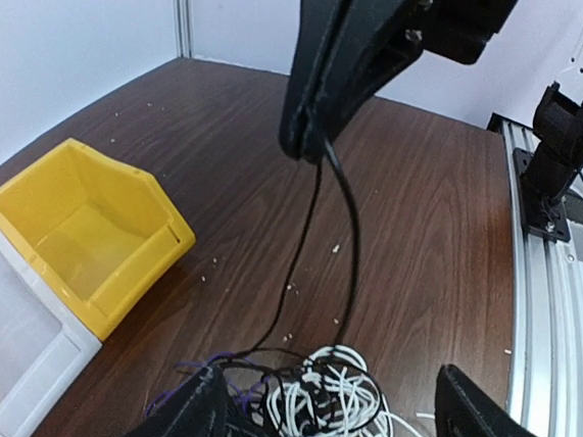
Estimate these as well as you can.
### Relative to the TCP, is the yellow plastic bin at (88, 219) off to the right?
no

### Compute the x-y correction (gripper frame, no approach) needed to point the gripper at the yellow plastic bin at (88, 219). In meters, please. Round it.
left 0.26 m; down 0.05 m

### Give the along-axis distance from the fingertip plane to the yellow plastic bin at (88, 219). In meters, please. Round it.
0.21 m

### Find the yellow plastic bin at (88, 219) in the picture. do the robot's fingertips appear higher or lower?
lower

